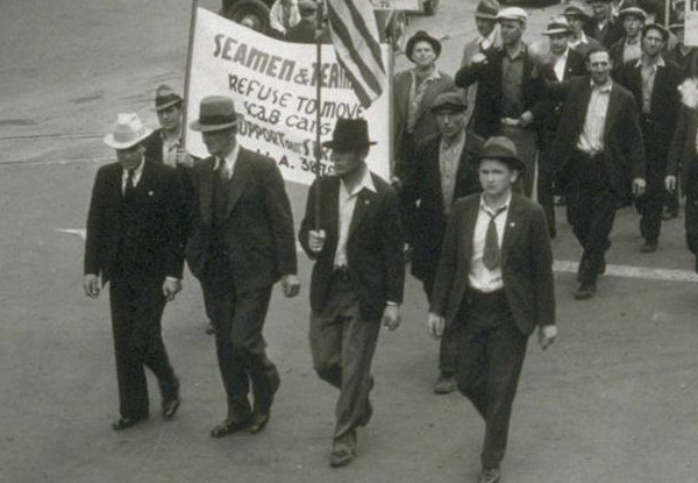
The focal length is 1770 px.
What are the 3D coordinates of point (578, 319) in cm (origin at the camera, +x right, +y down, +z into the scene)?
(167, 57, 1289)

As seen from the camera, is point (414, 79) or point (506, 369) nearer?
point (506, 369)

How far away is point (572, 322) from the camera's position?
42.0 ft

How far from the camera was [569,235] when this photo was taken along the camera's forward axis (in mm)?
15727

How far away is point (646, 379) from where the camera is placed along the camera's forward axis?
11.3 meters

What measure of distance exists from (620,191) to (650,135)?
2.11 meters

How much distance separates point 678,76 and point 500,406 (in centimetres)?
674

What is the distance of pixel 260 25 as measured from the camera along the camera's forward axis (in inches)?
988

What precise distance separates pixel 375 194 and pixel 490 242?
86 cm

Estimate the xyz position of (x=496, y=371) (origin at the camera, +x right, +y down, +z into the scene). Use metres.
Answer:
(0.78, 0.69, 9.39)

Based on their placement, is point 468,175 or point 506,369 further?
point 468,175

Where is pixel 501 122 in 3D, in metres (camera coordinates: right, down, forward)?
(1.24, -0.96, 14.38)

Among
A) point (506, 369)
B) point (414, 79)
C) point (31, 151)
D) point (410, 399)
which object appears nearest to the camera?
point (506, 369)

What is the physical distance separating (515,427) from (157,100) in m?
3.47

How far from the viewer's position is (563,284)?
13945 millimetres

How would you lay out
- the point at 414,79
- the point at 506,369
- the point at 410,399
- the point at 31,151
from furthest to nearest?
the point at 31,151 > the point at 414,79 > the point at 410,399 > the point at 506,369

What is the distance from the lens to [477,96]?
14.4 m

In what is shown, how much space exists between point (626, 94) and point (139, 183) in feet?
14.9

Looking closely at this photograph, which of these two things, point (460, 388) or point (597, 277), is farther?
point (597, 277)

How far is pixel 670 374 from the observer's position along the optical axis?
449 inches

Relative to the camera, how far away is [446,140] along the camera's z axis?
11266 millimetres

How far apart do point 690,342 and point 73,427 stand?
426 cm

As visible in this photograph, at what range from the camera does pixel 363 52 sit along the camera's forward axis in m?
10.6
